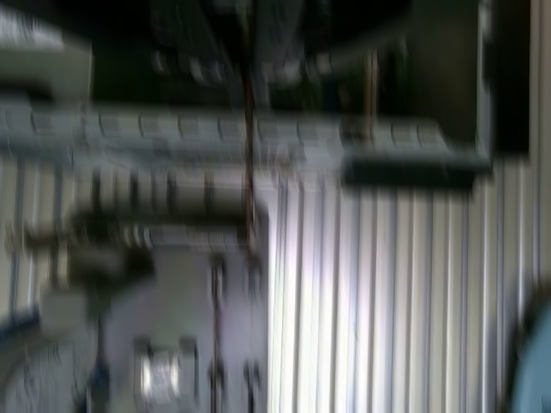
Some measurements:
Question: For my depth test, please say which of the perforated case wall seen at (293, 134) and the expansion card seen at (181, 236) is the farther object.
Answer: the expansion card

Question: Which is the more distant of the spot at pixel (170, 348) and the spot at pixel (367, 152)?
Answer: the spot at pixel (170, 348)

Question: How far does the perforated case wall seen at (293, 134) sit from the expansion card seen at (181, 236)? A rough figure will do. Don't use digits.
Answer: fourteen centimetres

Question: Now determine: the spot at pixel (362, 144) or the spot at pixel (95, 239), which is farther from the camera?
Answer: the spot at pixel (95, 239)

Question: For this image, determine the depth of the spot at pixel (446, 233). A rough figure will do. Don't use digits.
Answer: thirty-six centimetres

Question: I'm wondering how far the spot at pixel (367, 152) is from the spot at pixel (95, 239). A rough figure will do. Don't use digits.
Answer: twenty-six centimetres

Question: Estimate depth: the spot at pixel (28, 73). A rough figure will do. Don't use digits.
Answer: twenty centimetres

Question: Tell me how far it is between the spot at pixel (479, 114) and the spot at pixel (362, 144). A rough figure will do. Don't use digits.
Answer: eight centimetres

